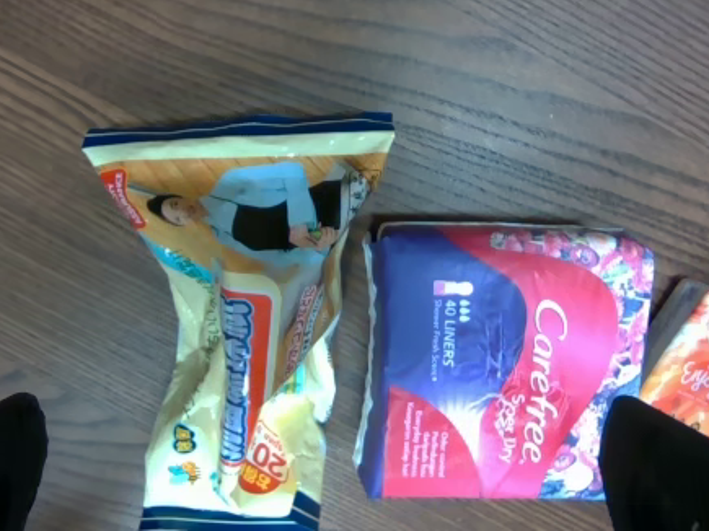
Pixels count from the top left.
### If the pad packet located at [507, 359] must end up exactly halfway across the photo, which way does it travel, right or left?
left

### In an upside-down mirrored copy of this picture, flipped only top to bottom, which half holds the pad packet located at [507, 359]: left or right?
right

